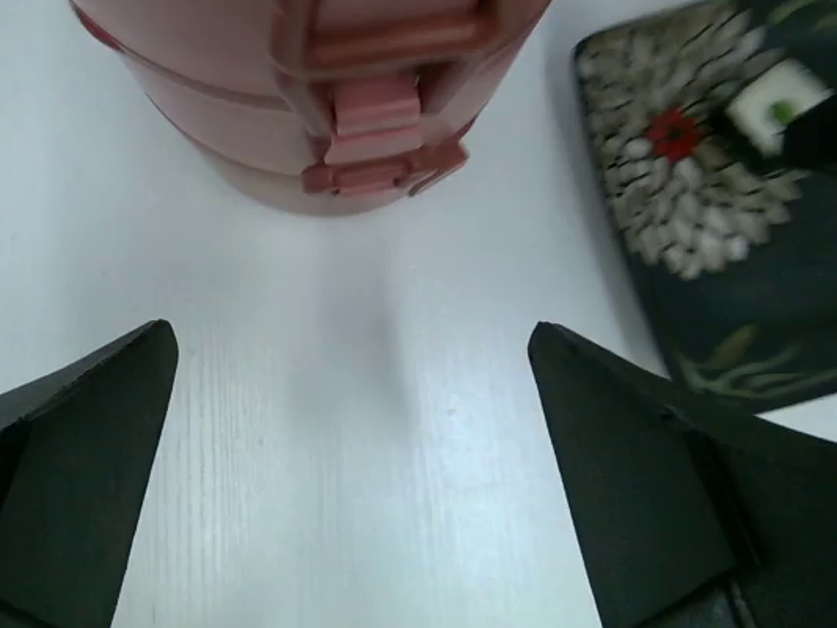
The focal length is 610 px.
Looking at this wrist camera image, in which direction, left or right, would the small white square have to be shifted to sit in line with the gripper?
Left
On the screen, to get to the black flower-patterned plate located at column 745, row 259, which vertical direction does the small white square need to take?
Down
